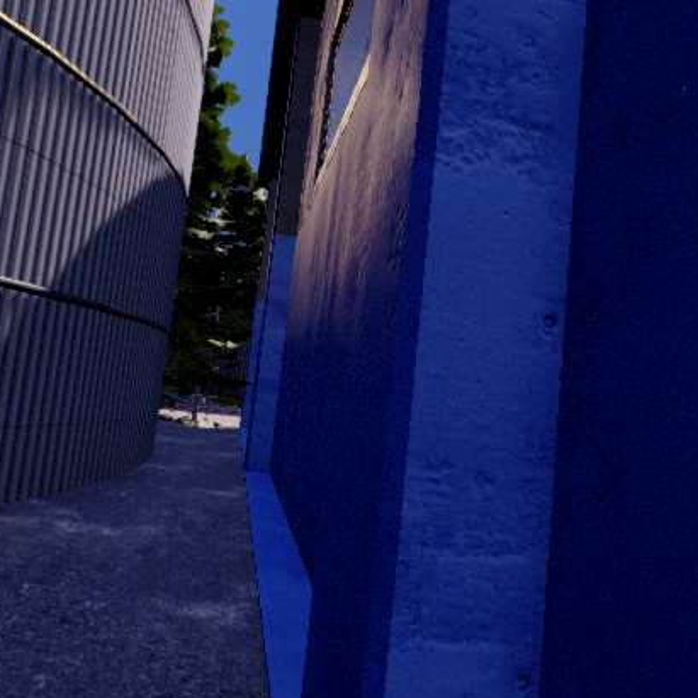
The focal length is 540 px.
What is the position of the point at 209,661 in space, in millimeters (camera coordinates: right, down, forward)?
(-951, 2115, 3684)

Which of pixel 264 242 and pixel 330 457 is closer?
pixel 330 457

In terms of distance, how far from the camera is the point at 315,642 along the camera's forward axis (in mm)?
2211

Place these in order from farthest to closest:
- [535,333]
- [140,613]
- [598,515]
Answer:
[140,613]
[535,333]
[598,515]

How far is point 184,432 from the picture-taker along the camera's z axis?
17609 mm

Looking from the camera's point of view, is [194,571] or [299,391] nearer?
[194,571]

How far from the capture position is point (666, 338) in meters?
1.26

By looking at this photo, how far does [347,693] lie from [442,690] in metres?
0.31

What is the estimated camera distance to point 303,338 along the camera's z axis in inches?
322

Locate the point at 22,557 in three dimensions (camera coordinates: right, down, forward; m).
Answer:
(-3.13, 2.00, 5.11)

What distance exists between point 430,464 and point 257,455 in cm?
1009

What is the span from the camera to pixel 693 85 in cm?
127

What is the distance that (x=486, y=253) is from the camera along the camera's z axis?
1.62m

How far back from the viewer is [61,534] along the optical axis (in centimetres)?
594

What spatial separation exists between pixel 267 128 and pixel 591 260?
17.6m

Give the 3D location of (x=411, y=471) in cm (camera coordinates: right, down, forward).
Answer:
(17, 34, 153)

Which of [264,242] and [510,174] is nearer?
[510,174]

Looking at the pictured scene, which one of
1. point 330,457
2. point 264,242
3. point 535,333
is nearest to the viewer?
point 535,333

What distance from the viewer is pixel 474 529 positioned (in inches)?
61.5

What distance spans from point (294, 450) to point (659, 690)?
6.59m

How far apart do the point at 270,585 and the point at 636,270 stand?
15.2 feet

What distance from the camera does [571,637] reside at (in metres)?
1.47

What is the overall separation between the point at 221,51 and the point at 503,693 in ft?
75.6
